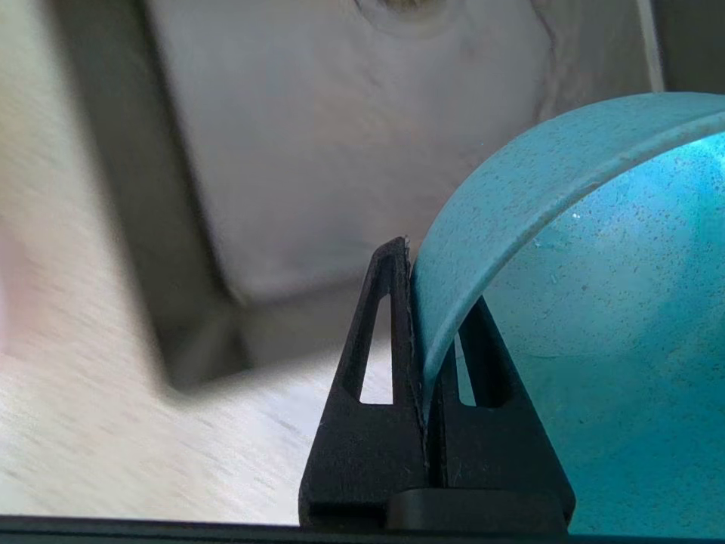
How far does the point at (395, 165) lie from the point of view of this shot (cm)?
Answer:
47.4 centimeters.
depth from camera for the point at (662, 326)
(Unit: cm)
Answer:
17.3 centimeters.
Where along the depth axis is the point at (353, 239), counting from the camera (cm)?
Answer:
47.3 centimeters.
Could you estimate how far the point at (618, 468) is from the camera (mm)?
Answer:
165 millimeters.
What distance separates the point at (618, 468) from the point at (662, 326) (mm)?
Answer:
52 millimeters.
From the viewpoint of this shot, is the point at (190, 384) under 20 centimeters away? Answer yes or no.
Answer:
No.
